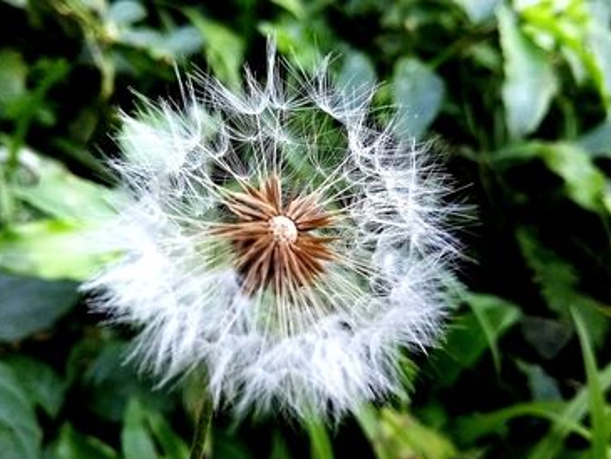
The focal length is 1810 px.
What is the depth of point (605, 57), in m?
0.32
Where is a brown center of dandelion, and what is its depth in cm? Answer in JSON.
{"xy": [277, 237], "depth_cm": 19.7}
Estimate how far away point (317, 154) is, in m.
0.23
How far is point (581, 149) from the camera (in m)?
0.31
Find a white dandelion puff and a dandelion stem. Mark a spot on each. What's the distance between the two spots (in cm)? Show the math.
White dandelion puff: at (277, 245), depth ≈ 19.7 cm
Dandelion stem: at (201, 436), depth ≈ 20.1 cm
Difference across the image ≈ 2.3 cm
Depth difference = 20.1 − 19.7 = 0.4 cm
Straight-line distance = √(difference across the image² + depth difference²) = √(2.3² + 0.4²) = 2.3 cm
